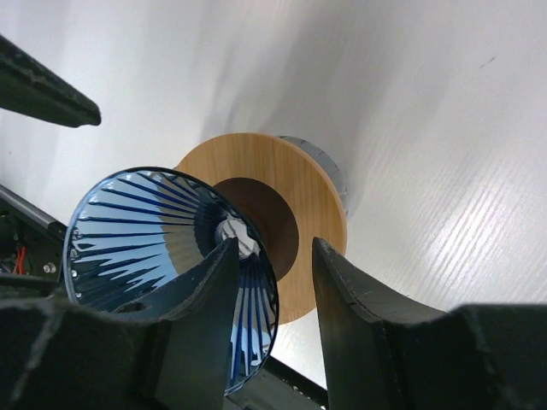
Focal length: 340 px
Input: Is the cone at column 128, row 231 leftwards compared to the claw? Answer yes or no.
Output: Yes
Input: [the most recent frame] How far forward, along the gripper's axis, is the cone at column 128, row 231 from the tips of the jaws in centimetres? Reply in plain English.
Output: 1.0 cm ahead.
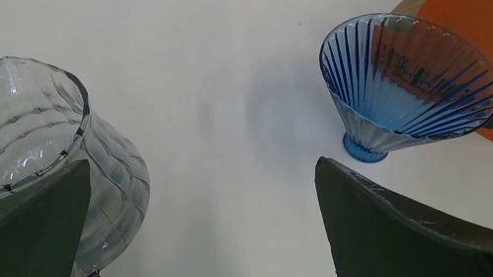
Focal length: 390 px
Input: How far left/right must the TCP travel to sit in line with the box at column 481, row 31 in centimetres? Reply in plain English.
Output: I'd say 16.4 cm right.
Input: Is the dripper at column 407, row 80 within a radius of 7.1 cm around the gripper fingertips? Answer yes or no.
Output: No
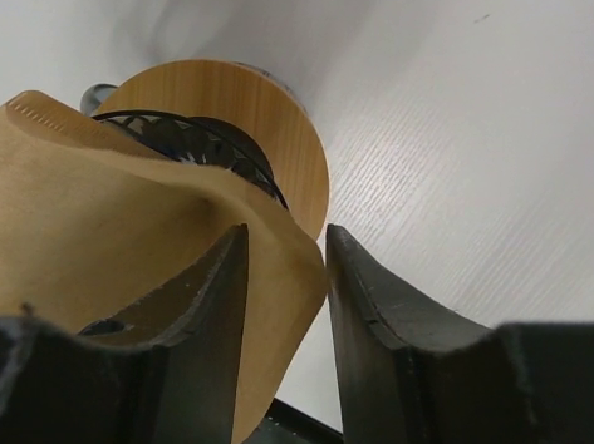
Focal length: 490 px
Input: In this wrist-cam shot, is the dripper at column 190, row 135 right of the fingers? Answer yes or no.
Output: No
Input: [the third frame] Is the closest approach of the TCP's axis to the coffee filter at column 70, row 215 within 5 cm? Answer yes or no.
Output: No
